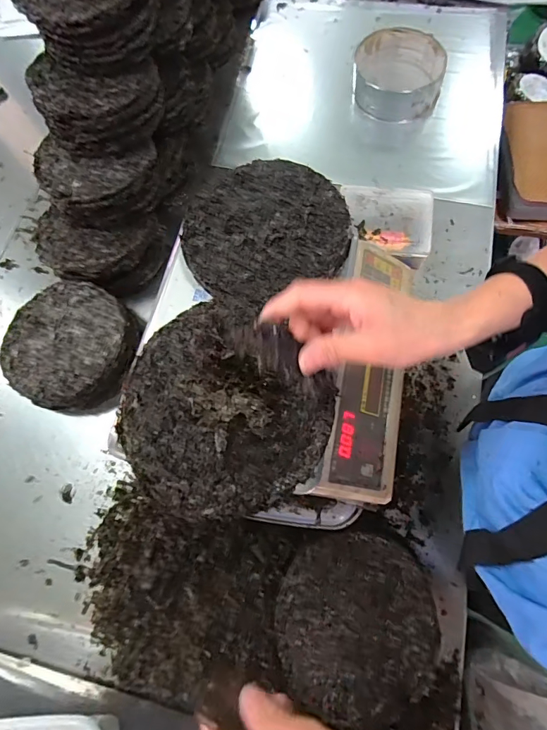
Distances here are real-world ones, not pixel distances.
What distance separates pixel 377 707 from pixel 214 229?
2.040 feet

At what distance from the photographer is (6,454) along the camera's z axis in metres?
0.817

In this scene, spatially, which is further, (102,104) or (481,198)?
(481,198)

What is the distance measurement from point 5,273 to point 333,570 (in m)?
0.841

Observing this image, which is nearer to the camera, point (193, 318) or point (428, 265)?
point (193, 318)

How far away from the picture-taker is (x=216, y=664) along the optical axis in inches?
27.02

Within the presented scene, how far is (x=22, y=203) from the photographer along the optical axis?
938 mm

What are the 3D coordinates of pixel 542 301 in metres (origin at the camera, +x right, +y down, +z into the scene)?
(0.220, -0.054, 0.308)

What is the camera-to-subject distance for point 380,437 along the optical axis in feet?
1.724

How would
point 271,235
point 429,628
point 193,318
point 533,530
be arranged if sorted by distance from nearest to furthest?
point 533,530 < point 193,318 < point 271,235 < point 429,628

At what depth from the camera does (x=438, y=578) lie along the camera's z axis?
669mm

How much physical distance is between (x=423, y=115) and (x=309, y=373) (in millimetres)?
864

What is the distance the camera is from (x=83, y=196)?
0.719 m

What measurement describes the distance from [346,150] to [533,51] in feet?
4.082

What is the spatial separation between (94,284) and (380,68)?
0.859 metres

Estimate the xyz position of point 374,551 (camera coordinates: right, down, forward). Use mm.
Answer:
(144, 239, 595)

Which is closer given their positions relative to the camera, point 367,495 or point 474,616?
point 367,495

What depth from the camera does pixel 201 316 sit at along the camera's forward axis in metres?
0.448

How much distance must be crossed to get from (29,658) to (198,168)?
88.7cm

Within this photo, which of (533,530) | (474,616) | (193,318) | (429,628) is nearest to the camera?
(533,530)

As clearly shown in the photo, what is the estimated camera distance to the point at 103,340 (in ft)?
2.446

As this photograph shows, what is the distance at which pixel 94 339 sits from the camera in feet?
2.459

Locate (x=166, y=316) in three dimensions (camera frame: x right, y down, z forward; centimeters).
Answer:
(-12.5, -6.8, 52.6)
